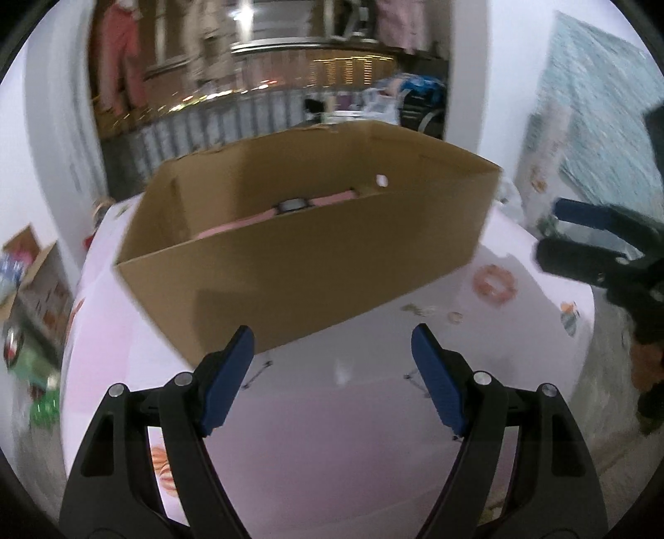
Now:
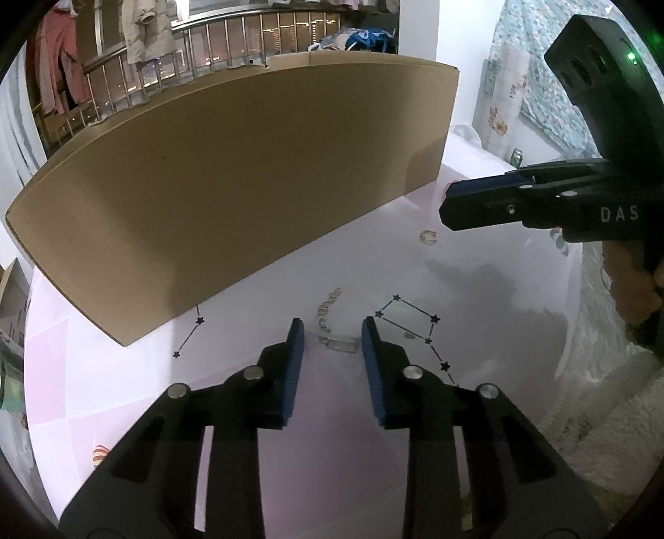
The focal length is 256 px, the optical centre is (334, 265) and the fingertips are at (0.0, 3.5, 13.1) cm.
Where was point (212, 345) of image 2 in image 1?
[277, 384]
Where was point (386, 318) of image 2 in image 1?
[412, 381]
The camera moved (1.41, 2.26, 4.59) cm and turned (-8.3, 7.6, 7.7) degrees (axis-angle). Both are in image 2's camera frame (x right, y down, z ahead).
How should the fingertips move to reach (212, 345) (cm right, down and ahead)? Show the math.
Same point in image 1: (277, 384)
Lens distortion: too large to triangulate
Estimated depth ≈ 12.2 cm
Right of the camera ≈ -6.6 cm
Down from the camera ≈ 4.4 cm
From the fingertips = (right, down, depth) − fingertips = (-6.6, 4.4, 12.2) − (0.0, 3.5, 13.1) = (-6.6, 0.9, -0.9) cm
Between the fingers? no
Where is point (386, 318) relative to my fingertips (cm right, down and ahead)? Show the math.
Same point in image 1: (412, 381)
Lens distortion: too large to triangulate
Estimated depth ≈ 13.2 cm
Right of the camera = (x − centre x) × depth ÷ focal length = (386 − 334) × 13.2 ÷ 256 = 2.7 cm
Down from the camera = (y − centre y) × depth ÷ focal length = (318 − 265) × 13.2 ÷ 256 = 2.7 cm
From the fingertips = (right, down, depth) − fingertips = (2.7, 2.7, 13.2) − (0.0, 3.5, 13.1) = (2.7, -0.8, 0.1) cm
Between the fingers? maybe
